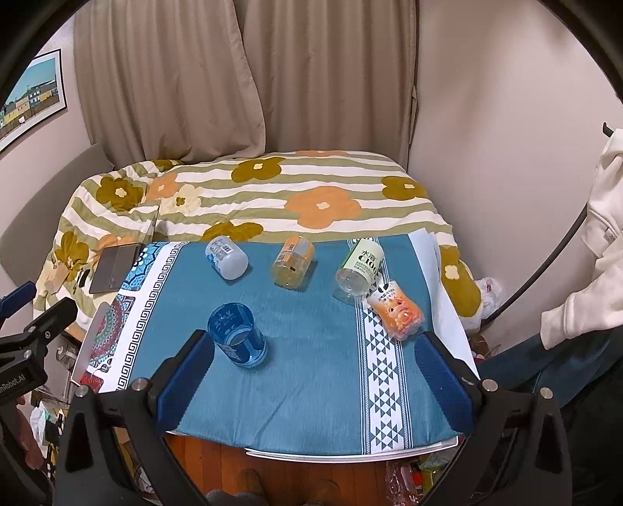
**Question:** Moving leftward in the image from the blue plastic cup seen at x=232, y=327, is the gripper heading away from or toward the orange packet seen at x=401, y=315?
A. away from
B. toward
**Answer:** A.

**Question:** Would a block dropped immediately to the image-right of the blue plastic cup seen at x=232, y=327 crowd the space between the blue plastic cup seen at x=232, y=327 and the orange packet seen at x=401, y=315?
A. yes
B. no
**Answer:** A.

